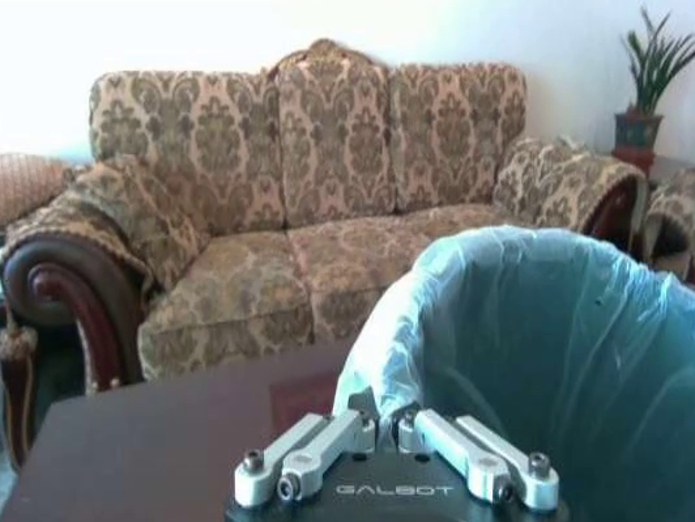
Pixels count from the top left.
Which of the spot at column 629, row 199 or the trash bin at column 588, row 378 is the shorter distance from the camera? trash bin at column 588, row 378
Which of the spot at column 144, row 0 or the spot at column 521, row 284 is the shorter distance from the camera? spot at column 521, row 284
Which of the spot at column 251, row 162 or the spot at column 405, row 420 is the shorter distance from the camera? spot at column 405, row 420
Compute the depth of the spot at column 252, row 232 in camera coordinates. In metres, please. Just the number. 1.83
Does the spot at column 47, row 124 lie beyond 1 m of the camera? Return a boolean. True
